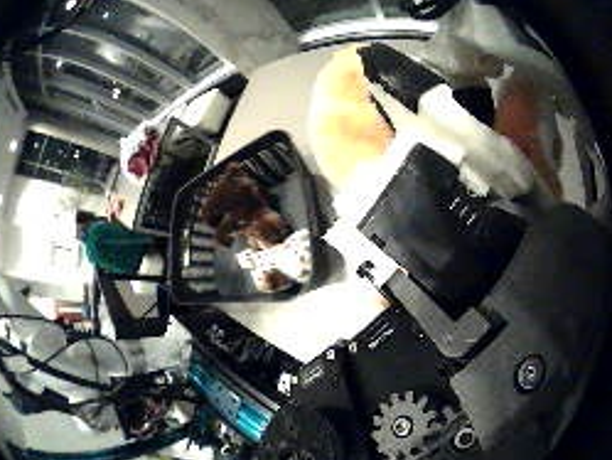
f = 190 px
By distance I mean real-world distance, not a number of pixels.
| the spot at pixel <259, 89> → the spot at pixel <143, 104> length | 493.1cm |
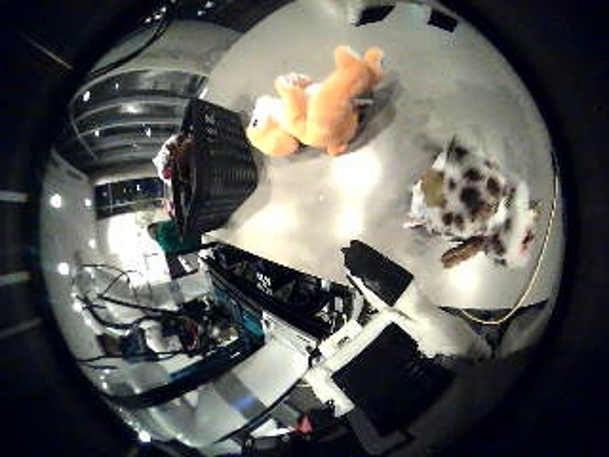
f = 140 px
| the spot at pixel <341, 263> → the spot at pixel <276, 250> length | 14.7cm |
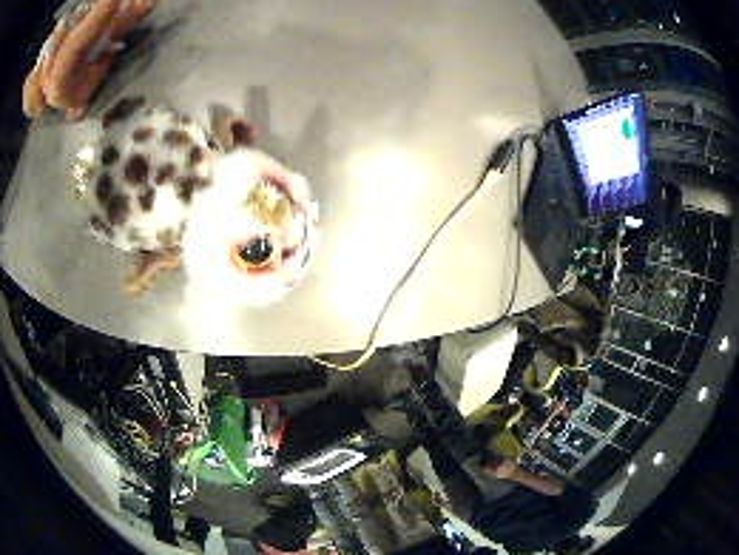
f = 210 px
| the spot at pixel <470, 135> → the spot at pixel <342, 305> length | 24.7cm |
